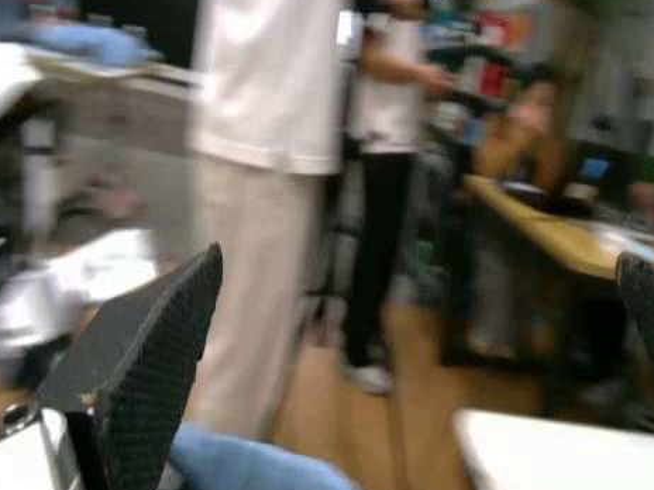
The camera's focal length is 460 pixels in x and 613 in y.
the surface at (495, 62) camera distance (meters)	2.70
farther object (the surface at (69, 45) | the surface at (254, 414))	surface at (69, 45)
range the surface at (51, 49) to the surface at (69, 45) (meters)	0.08
depth at the surface at (640, 375) (meters)	2.00
d(the surface at (316, 21), the surface at (640, 375)) (meters)	2.02
